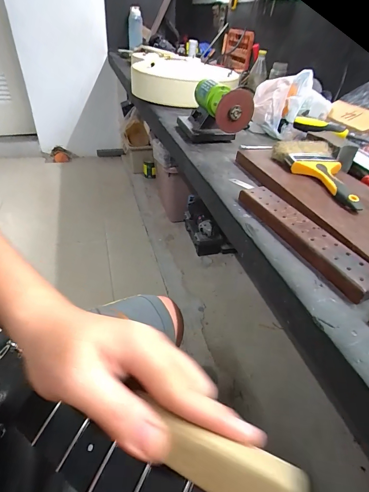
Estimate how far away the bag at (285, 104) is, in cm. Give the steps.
Opposite edges: (254, 104), (331, 104)
True size parallel to the image plane: about 20.8 cm
Apparent size = 331 - 254 = 77 px
Focal length: about 270 px
Depth = focal length * true size / apparent size = 270 * 20.8 / 77 = 72.9 cm
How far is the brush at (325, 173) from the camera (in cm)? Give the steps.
Opposite edges: (272, 147), (362, 205)
True size parallel to the image plane: about 19.8 cm
Apparent size = sqrt((362 - 272)^2 + (205 - 147)^2) = 107 px
Depth = focal length * true size / apparent size = 270 * 19.8 / 107 = 50.0 cm
